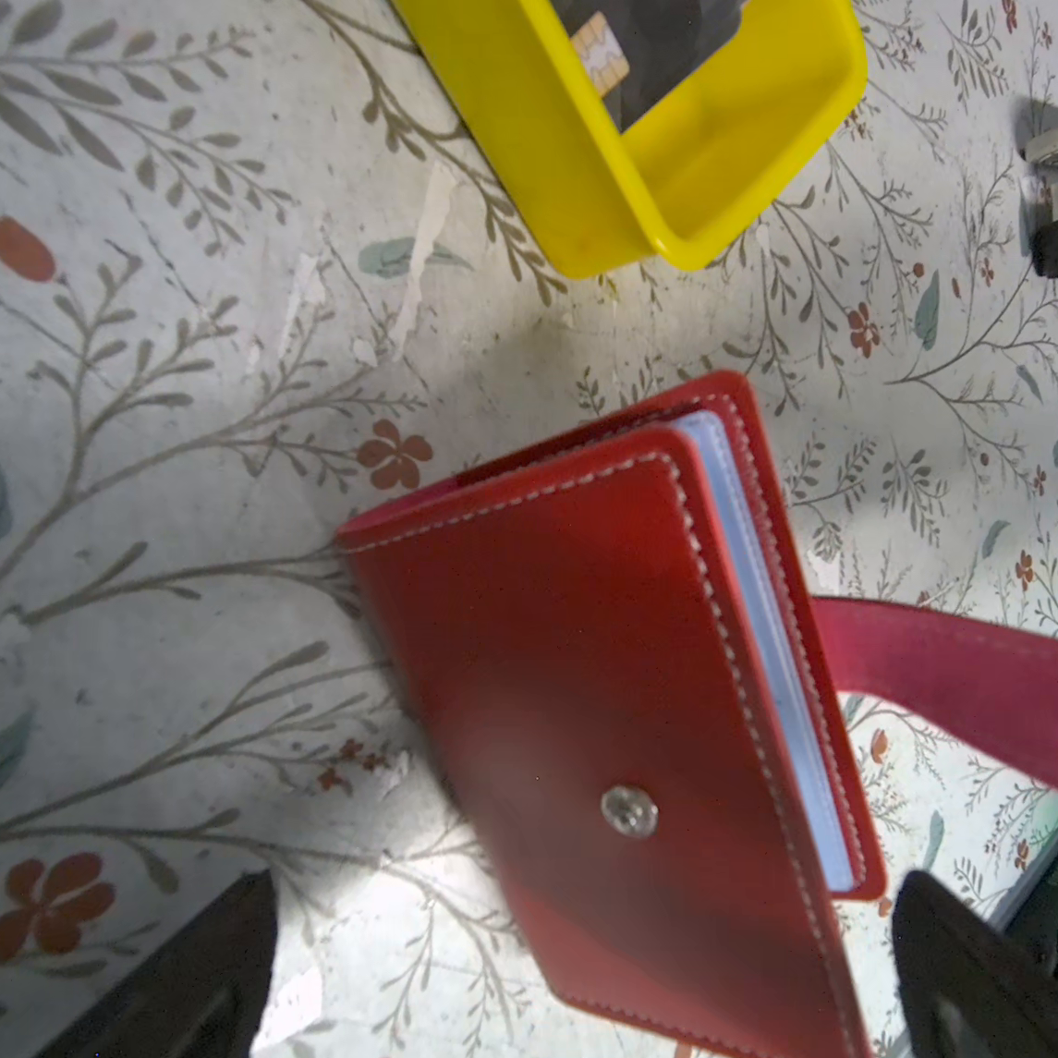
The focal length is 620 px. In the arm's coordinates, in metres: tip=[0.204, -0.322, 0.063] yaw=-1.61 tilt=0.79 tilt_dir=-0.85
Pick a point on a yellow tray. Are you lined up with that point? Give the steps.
Yellow tray: at (750, 132)
Where the gripper would land if lowered straight down: (476, 834)
Error right in the image ≈ 0.067 m
Error up in the image ≈ 0.152 m
Image right, in the arm's axes = (cos(yaw), sin(yaw)) = (cos(-1.61), sin(-1.61)) = (-0.039, -0.999)
Image up, in the arm's axes = (-sin(yaw), cos(yaw)) = (0.999, -0.039)
Move = error right × image right + error up × image up = 0.067 × (-0.039, -0.999) + 0.152 × (0.999, -0.039) = (0.149, -0.073) m
New position = tip + move = (0.204, -0.322) + (0.149, -0.073) = (0.353, -0.395) m
Length of the move = √(0.149² + (-0.073)²) = 0.166 m
Lined up (within 0.02 m)? 0.166 ≥ 0.02, so no
